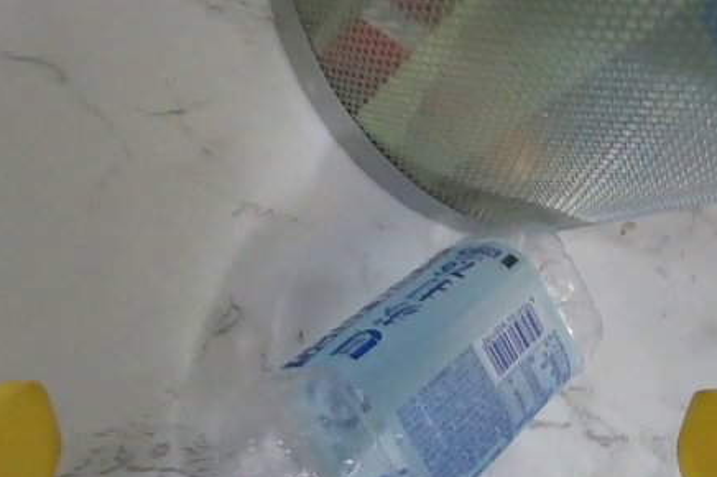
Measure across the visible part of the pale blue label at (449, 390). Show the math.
Actual size ≈ 5.8 cm
Edges: (380, 296), (496, 454)
Size in pixels = sqrt((496 - 380)^2 + (454 - 296)^2) = 196 px
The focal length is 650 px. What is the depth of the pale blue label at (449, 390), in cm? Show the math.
Depth = focal length * actual size / size in pixels = 650 * 5.8 / 196 = 19.2 cm
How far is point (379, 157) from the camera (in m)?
0.242
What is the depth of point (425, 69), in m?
0.199
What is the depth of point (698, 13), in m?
0.140
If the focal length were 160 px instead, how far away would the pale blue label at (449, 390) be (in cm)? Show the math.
Depth = focal length * actual size / size in pixels = 160 * 5.8 / 196 = 4.7 cm
